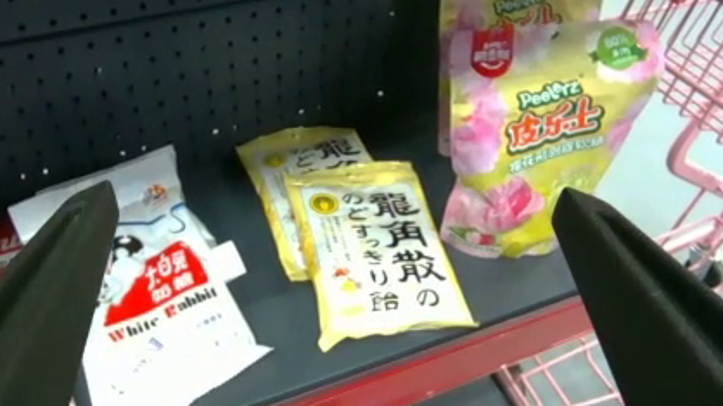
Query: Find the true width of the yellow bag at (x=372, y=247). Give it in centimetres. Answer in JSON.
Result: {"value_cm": 12.1}
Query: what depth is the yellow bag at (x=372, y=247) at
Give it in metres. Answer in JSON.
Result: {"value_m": 0.492}
